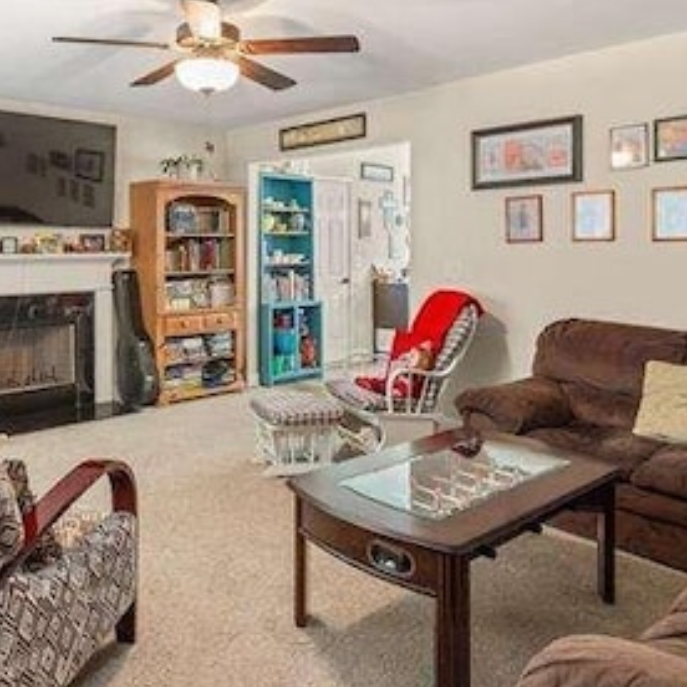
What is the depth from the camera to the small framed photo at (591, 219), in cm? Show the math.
Edges: (593, 190), (593, 242)
Physical size parallel to the image plane ≈ 30.6 cm
Size in pixels = 242 − 190 = 52 px
Focal length ≈ 720 px
Depth = focal length × physical size ÷ size in pixels = 720 × 30.6 ÷ 52 = 423.7 cm
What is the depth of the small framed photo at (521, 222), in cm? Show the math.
Edges: (523, 194), (523, 244)
Physical size parallel to the image plane ≈ 31.3 cm
Size in pixels = 244 − 194 = 50 px
Depth = focal length × physical size ÷ size in pixels = 720 × 31.3 ÷ 50 = 450.7 cm
